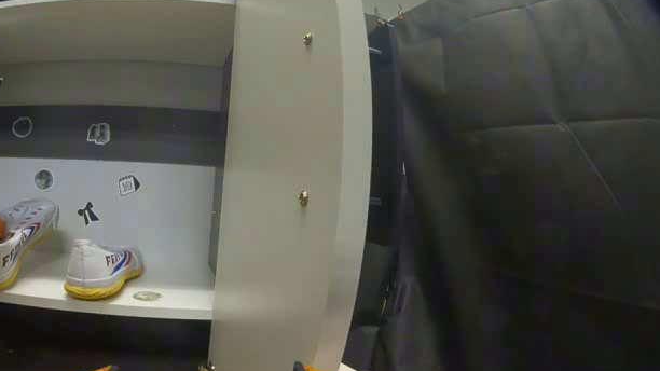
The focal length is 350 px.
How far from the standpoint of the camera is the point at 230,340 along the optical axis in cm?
26.2

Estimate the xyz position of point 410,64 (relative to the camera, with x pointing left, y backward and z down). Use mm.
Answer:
(-312, -1131, -476)

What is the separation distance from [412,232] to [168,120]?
822 mm

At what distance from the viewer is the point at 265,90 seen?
0.245 meters

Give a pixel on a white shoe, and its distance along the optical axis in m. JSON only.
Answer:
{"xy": [11, 243], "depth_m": 0.265}

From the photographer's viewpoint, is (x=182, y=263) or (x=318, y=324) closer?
(x=318, y=324)

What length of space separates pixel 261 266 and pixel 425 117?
976 mm

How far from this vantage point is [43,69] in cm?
47.1

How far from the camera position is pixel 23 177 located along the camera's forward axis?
0.451m

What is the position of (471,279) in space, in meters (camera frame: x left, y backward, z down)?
(-0.403, -0.851, 0.262)

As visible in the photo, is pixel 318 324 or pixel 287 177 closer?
pixel 318 324

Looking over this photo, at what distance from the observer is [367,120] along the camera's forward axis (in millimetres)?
139

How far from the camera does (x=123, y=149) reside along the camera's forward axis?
0.548 metres

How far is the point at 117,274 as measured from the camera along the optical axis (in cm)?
34.1

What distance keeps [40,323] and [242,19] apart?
70.2cm

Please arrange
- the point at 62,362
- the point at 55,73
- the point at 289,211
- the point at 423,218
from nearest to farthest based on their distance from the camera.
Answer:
the point at 289,211 → the point at 62,362 → the point at 55,73 → the point at 423,218

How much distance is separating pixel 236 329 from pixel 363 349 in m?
0.949

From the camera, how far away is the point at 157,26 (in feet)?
1.466
